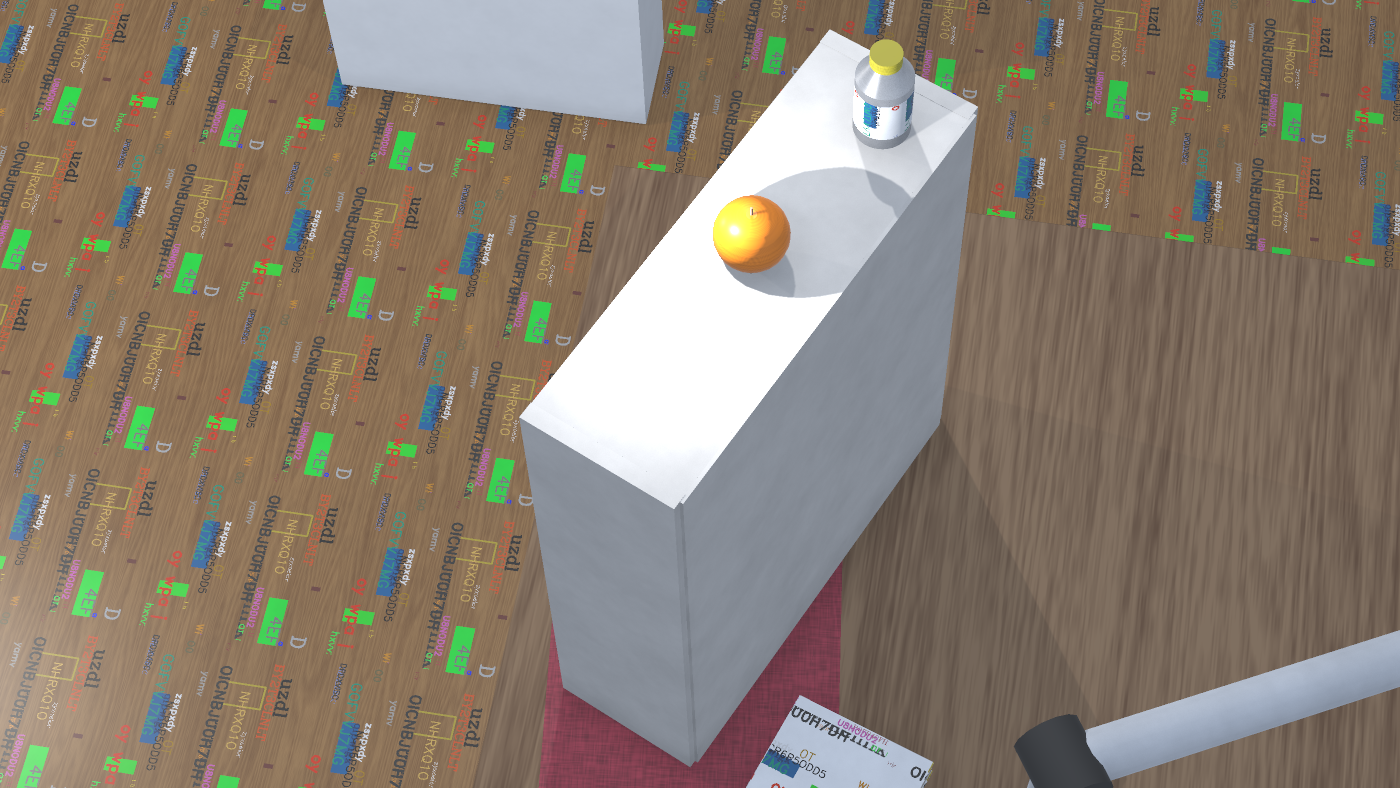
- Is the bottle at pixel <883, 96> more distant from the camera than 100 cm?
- yes
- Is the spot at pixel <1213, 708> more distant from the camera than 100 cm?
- yes
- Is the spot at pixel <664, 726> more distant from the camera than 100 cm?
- yes
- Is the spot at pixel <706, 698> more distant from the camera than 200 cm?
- yes
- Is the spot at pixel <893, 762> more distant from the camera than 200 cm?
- yes
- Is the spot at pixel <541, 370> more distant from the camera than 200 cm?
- yes
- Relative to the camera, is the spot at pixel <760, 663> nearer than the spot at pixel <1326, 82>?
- yes
